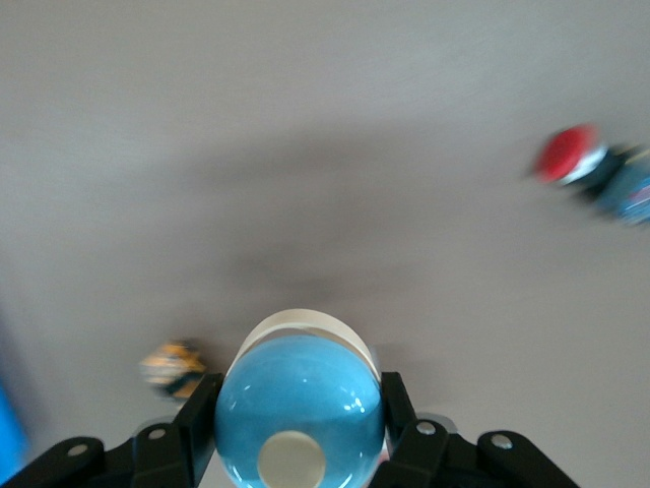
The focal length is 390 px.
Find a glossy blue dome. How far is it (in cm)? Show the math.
Location: (301, 383)
Endpoints: (215, 411), (382, 411)
Span in the image = 382 - 215 = 167 px
Physical span: about 5.4 cm
Depth = focal length * physical span / span in the image = 390 * 5.4 / 167 = 12.6 cm
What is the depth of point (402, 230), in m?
0.306
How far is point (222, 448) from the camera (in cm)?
12.3
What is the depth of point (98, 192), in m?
0.329
